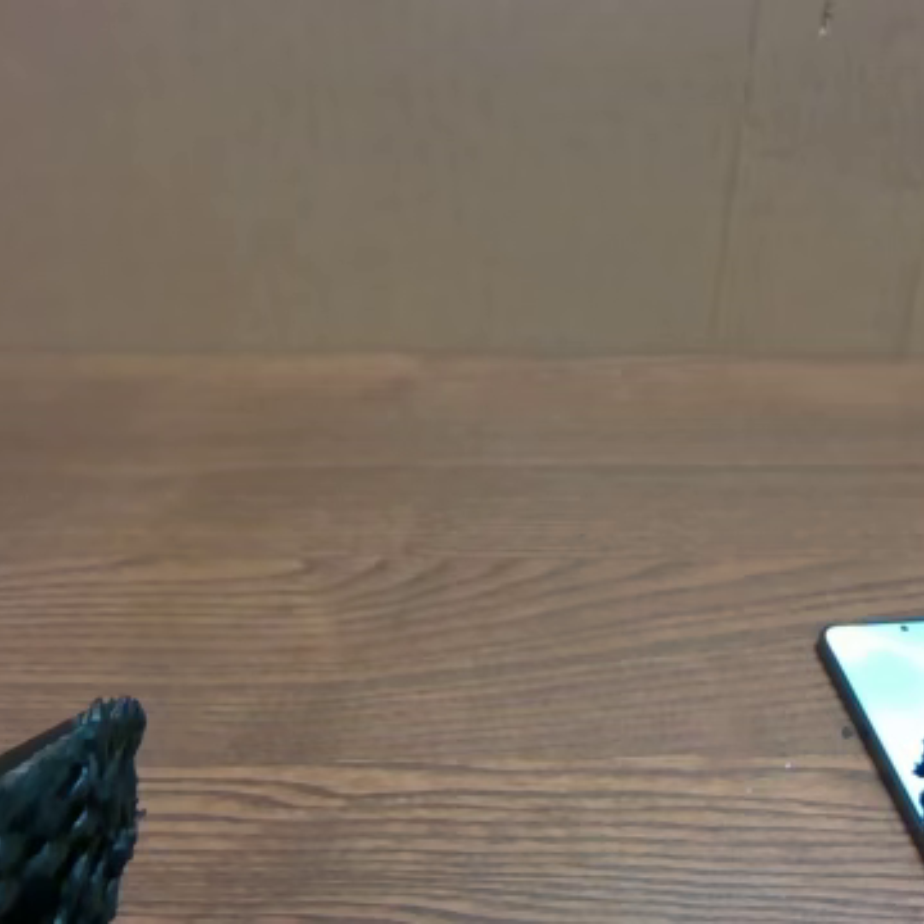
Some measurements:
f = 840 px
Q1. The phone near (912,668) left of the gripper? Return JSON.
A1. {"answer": false}

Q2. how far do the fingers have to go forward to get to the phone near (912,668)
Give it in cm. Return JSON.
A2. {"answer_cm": 19.4}

